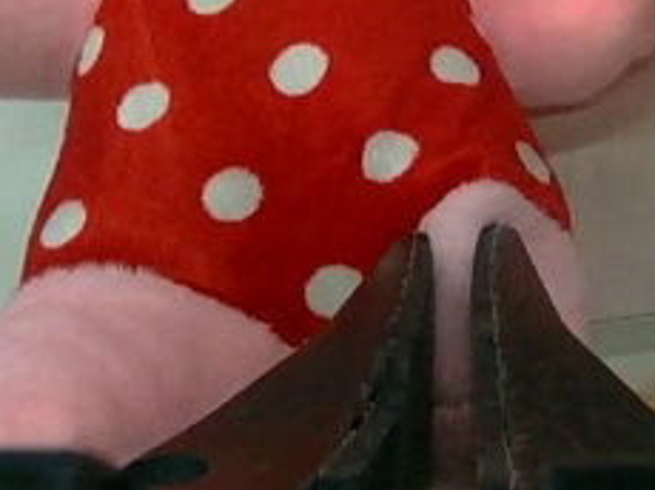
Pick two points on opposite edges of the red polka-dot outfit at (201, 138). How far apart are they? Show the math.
Physical size ≈ 6.9 cm
Opposite edges: (40, 210), (472, 17)
Apparent size = √((472 − 40)² + (210 − 17)²) = 473 px
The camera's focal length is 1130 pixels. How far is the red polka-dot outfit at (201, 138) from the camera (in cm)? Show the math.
Depth = focal length × physical size / apparent size = 1130 × 6.9 / 473 = 16.5 cm
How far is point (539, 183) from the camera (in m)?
0.16
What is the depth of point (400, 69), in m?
0.16
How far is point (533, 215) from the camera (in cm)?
15.3
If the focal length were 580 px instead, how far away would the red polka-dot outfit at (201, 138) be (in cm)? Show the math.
Depth = focal length × physical size / apparent size = 580 × 6.9 / 473 = 8.5 cm
